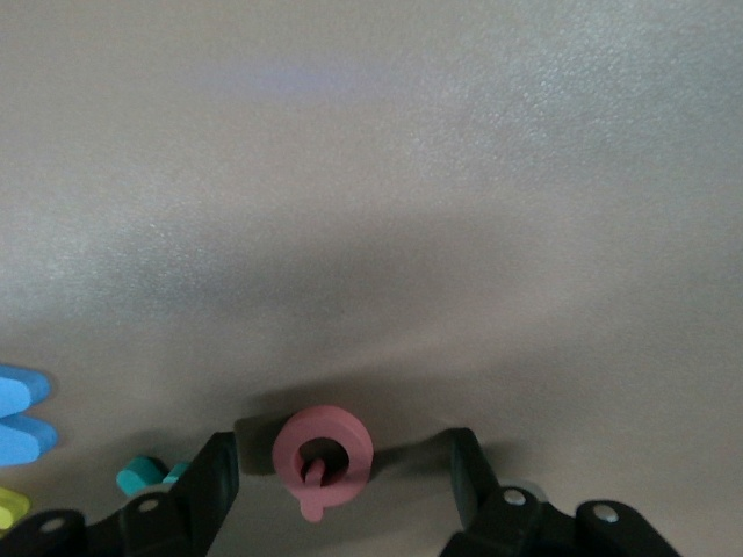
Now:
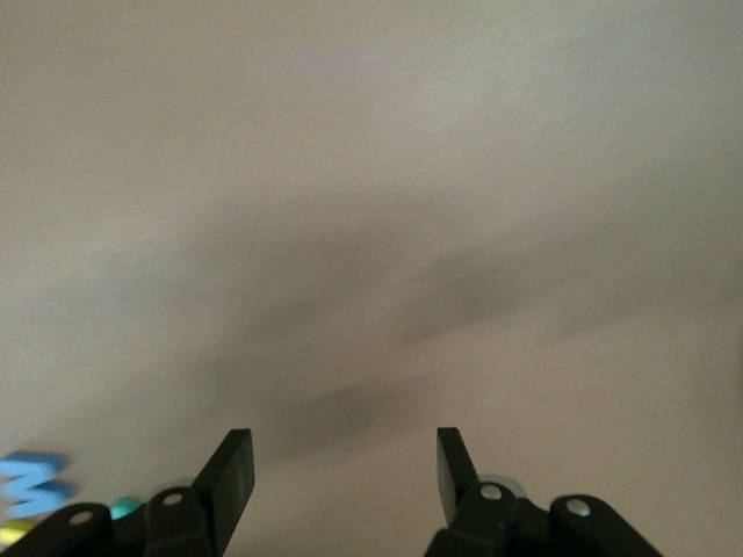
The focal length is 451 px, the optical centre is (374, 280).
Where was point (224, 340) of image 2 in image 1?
[373, 186]
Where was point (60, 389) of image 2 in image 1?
[73, 255]
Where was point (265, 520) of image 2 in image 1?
[384, 524]
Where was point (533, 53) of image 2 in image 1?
out of view
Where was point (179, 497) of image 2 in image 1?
on the gripper
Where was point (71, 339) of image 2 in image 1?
[103, 164]
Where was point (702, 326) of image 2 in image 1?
out of view
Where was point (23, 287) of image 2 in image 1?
[34, 59]
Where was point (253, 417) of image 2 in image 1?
[399, 336]
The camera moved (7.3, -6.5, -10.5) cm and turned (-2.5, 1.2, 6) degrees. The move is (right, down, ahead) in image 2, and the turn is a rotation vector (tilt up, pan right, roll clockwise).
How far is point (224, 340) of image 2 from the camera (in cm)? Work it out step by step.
Same point in image 1: (373, 186)
Lens distortion: small
Without the rotation = (373, 186) rotated by (2.5, -1.2, -6) degrees = (353, 166)
Shift in y = 166 - 340 = -174 px
Pixels from centre = 166 - 280 = -114 px
Depth = (focal length * move down - pixels from centre * move ahead) / shift = (451 * (-6.5) - (-114) * (-10.5)) / (-174) = (-2931.5 - 1197) / (-174) = -4128.5 / (-174) = 23.7 cm
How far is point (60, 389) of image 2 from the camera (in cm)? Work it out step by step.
Same point in image 1: (73, 255)
Lens distortion: small
Without the rotation = (73, 255) rotated by (2.5, -1.2, -6) degrees = (57, 267)
Shift in y = 267 - 389 = -122 px
Pixels from centre = 267 - 280 = -13 px
Depth = (focal length * move down - pixels from centre * move ahead) / shift = (451 * (-6.5) - (-13) * (-10.5)) / (-122) = (-2931.5 - 136.5) / (-122) = -3068 / (-122) = 25.1 cm
